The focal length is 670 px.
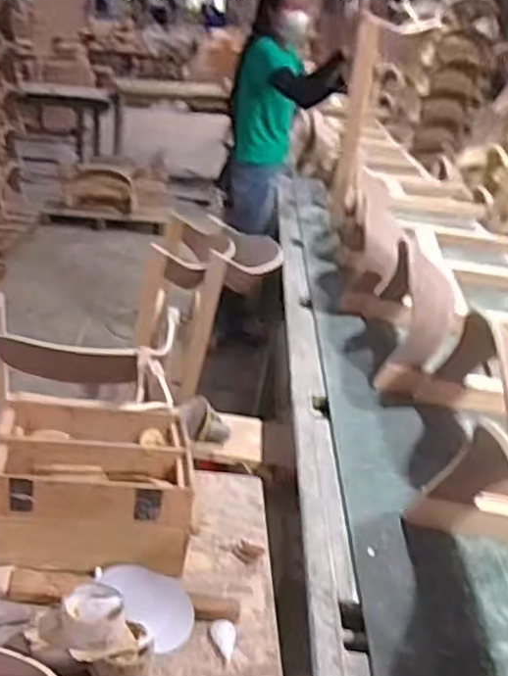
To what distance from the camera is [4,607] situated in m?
0.887

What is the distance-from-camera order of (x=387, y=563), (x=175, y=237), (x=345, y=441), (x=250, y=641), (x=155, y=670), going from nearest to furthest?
(x=155, y=670) → (x=250, y=641) → (x=387, y=563) → (x=345, y=441) → (x=175, y=237)

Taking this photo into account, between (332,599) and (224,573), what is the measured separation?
0.565 feet

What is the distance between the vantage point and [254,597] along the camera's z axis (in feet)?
3.289

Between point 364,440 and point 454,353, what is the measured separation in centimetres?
31.7

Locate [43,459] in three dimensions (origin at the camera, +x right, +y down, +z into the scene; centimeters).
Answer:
(-33.5, 19.3, 103.4)

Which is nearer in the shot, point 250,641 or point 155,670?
point 155,670

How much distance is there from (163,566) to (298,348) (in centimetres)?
96.2

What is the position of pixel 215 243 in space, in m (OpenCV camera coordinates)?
(-0.170, -0.346, 2.871)

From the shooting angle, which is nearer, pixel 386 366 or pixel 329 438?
pixel 329 438

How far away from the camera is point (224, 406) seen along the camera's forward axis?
97.92 inches

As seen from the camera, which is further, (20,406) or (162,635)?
(20,406)

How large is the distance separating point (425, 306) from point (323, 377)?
0.268m

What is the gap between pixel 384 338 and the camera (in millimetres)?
2146

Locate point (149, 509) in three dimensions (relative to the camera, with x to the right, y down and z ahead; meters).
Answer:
(-0.151, 0.254, 0.962)

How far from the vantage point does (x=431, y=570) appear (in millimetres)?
1099

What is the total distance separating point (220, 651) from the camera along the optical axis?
886 millimetres

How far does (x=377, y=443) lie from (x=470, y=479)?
0.306 m

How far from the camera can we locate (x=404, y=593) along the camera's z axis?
1.039 m

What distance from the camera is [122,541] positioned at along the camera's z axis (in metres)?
0.985

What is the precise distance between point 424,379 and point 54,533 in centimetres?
98.8

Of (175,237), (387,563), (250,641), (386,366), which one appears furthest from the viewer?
(175,237)

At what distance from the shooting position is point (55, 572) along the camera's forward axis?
3.082 feet
